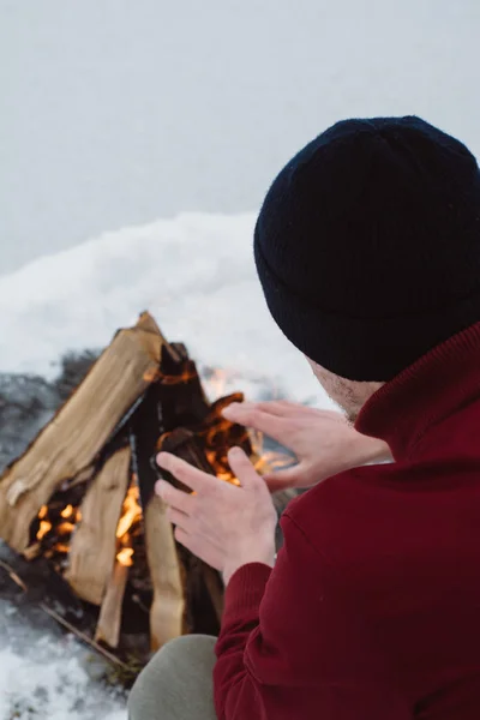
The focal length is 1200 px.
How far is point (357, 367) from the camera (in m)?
1.395
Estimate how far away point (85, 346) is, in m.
2.239
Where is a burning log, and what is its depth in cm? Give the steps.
Position in the image: (99, 529)
Endpoints: (83, 599), (118, 450)
Span in the image = √((118 - 83)² + (599 - 450)²) = 153 px
Physical span ≈ 25.0 cm
Distance = focal length · physical span / span in the image = 1200 · 25.0 / 153 = 196.1 cm
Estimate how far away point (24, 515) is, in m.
1.966
